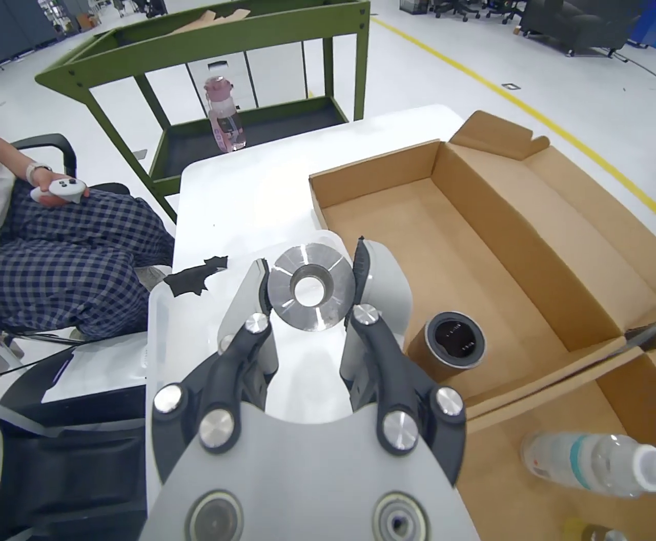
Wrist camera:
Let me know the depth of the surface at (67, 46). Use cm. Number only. 311.7
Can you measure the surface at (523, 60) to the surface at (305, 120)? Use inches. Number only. 101.4
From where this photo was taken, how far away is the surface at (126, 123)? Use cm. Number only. 205.0
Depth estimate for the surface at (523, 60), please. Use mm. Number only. 2019
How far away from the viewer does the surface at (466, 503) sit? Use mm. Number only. 190
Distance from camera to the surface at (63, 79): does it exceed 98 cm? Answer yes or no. no
